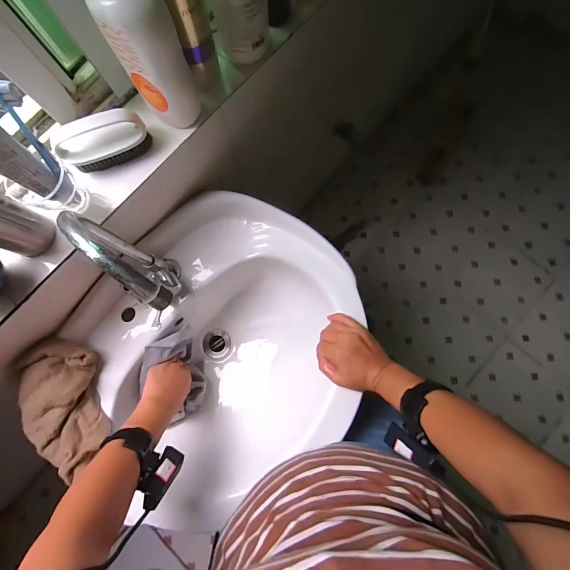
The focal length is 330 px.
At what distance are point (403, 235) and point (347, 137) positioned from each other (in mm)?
563

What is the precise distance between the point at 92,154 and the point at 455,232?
136.8 cm

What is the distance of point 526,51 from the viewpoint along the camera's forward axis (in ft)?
4.074

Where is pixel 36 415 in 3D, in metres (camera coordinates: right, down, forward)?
(-0.380, 0.197, 0.487)

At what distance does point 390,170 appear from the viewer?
1.401m

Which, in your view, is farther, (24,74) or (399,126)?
(399,126)

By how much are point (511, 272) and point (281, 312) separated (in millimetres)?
1117

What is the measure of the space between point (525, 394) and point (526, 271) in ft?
1.516

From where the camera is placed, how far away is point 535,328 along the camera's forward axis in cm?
133.5

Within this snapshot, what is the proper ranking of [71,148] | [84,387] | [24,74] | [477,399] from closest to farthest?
[24,74]
[71,148]
[84,387]
[477,399]

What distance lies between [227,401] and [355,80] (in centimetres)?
108.1

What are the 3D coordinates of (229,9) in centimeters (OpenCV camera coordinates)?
(-6.7, -33.2, 37.6)

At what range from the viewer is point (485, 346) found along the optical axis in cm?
132.8

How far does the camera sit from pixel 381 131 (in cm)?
134.1

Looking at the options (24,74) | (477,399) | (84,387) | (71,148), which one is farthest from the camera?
(477,399)

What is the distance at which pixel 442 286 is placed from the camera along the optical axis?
1.361 metres

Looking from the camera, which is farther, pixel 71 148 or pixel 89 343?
pixel 89 343

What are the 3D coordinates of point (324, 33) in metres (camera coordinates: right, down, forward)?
(0.114, -0.751, 0.951)

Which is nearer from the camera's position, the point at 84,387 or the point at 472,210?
the point at 84,387

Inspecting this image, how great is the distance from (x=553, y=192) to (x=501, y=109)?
39.9cm

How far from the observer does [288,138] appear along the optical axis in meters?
1.150

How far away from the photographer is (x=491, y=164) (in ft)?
4.710

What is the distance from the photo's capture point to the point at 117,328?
1.848 ft
